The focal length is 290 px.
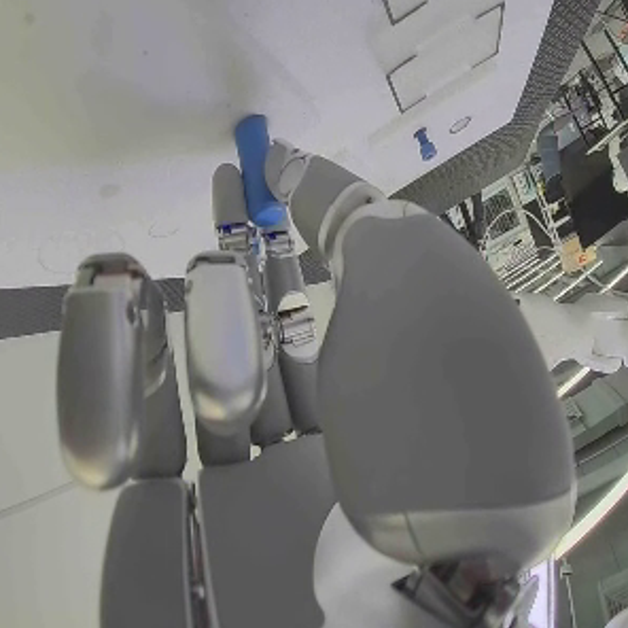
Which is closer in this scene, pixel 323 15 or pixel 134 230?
pixel 323 15

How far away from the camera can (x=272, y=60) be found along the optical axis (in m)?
0.105

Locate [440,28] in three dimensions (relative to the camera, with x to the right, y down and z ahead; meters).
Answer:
(0.057, -0.105, 0.096)

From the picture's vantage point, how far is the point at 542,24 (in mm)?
115

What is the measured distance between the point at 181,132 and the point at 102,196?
59mm

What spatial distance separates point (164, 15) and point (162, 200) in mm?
108

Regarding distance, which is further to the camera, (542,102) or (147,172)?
(542,102)

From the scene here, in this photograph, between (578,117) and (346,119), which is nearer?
(346,119)

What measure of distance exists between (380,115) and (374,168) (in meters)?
0.068

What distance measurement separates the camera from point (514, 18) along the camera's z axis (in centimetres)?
10.8

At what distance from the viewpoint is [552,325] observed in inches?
13.58

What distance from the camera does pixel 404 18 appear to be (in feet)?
0.296

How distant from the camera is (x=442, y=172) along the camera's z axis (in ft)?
1.125

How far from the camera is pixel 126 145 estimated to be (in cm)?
11.2

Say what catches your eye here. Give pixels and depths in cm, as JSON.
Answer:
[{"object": "peg", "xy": [253, 168], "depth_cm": 12.5}]

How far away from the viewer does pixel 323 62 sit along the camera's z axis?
0.115 metres

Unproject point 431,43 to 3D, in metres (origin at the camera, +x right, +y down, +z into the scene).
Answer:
(0.056, -0.104, 0.104)

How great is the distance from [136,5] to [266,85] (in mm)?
68
